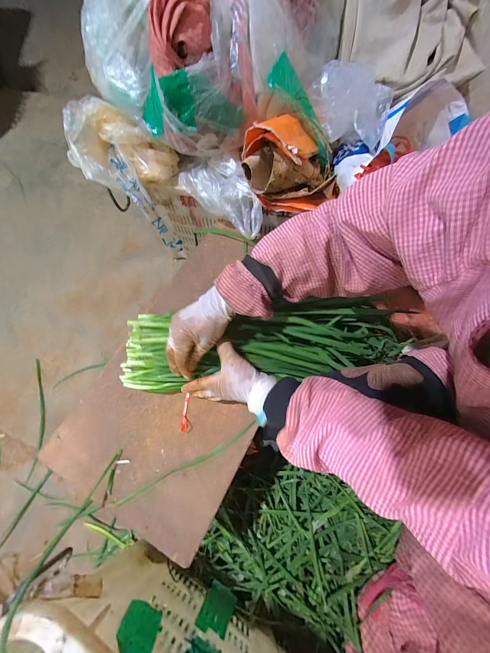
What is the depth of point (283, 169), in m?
0.395
